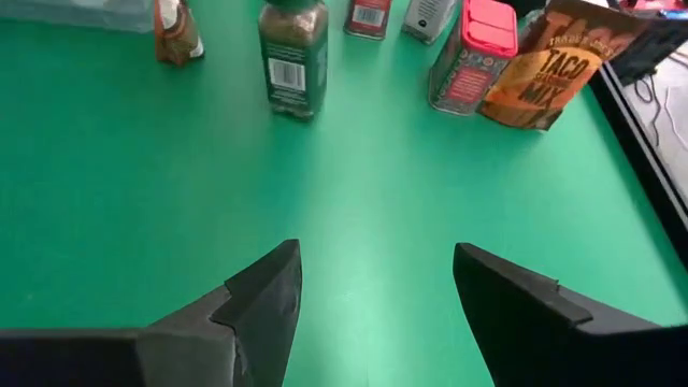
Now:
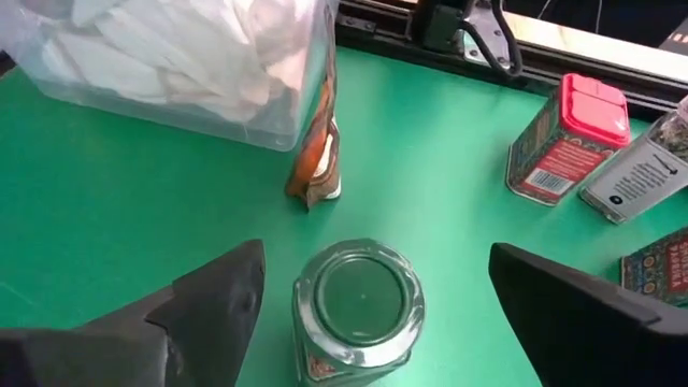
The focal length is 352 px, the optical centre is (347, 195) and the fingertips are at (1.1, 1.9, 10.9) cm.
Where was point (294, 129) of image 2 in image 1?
[145, 6]
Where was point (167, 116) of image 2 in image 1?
[25, 8]
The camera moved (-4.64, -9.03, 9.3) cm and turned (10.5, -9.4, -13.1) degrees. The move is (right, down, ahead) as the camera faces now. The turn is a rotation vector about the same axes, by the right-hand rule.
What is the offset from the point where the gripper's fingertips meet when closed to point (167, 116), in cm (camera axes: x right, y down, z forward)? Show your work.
In image 1: (25, 8)
Lens distortion: small
Without the rotation = (25, 8) rotated by (-10.5, 9.4, 13.1) degrees = (171, 50)
Shift in y = 50 - 116 = -66 px
Pixels from centre = 50 - 195 = -145 px
Depth = (focal length * move down - pixels from centre * move ahead) / shift = (352 * (-9.03) - (-145) * 9.3) / (-66) = (-3178.56 - (-1348.5)) / (-66) = -1830.06 / (-66) = 27.7 cm
Right of the camera ~ -14.4 cm
Down from the camera ~ -6.3 cm
From the fingertips = (right, down, depth) - fingertips = (-14.4, -6.3, 27.7) - (1.1, 1.9, 10.9) = (-15.5, -8.2, 16.8) cm
Between the fingers? no
